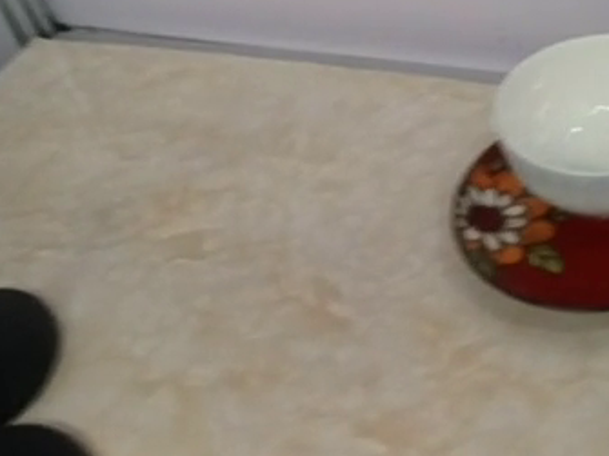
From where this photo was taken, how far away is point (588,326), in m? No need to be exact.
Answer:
0.46 m
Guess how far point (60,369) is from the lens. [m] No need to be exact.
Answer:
0.55 m
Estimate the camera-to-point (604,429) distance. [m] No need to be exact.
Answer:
0.42 m
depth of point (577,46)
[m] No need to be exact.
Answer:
0.51 m
